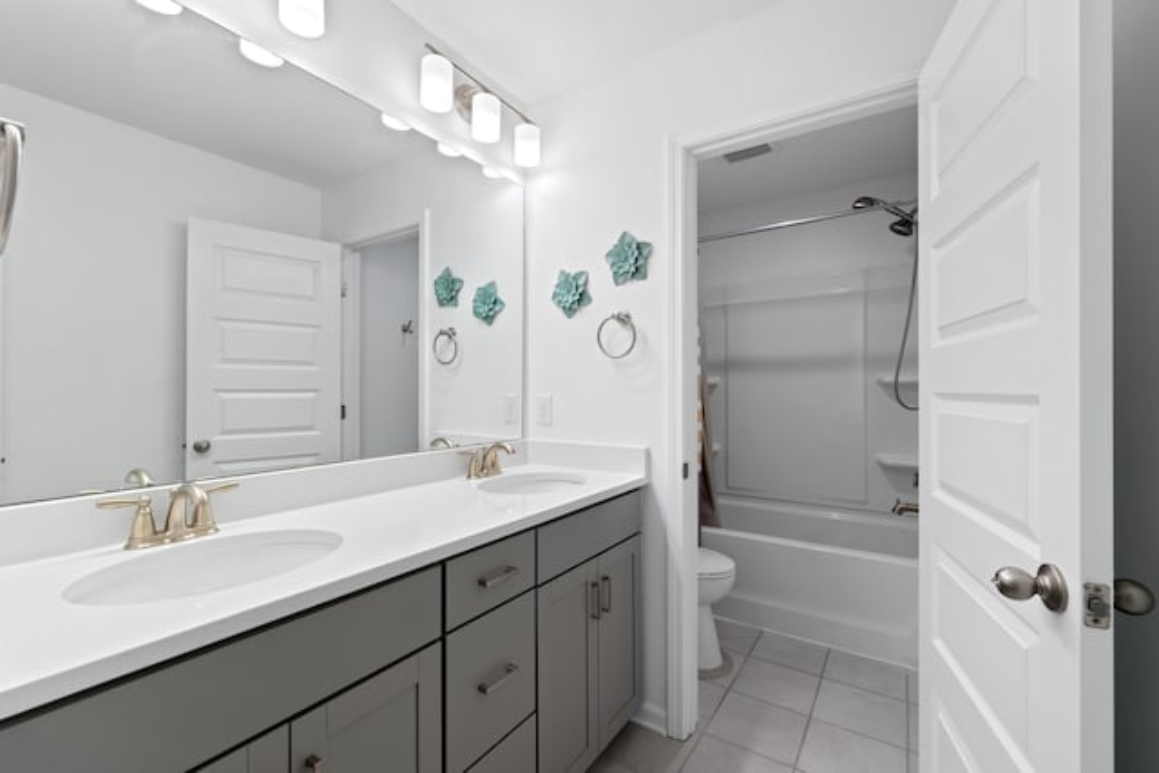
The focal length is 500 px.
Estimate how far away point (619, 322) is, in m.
1.782
